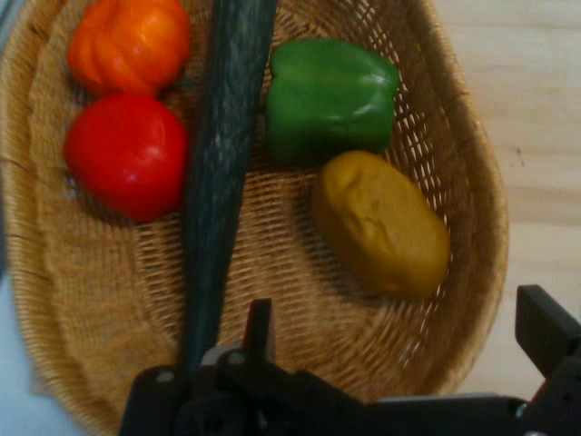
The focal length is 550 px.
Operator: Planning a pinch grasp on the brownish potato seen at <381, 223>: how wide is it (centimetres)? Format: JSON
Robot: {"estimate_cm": 6.1}
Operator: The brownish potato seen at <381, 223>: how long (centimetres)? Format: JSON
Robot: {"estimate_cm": 9.3}
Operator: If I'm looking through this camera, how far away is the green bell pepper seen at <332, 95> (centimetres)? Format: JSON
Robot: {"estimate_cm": 31.6}
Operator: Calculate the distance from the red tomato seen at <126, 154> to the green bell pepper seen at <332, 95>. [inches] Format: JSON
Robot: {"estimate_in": 4.9}
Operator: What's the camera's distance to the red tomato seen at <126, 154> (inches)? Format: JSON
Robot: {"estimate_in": 12.6}
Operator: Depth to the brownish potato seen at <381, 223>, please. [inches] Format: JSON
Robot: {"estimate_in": 11.6}
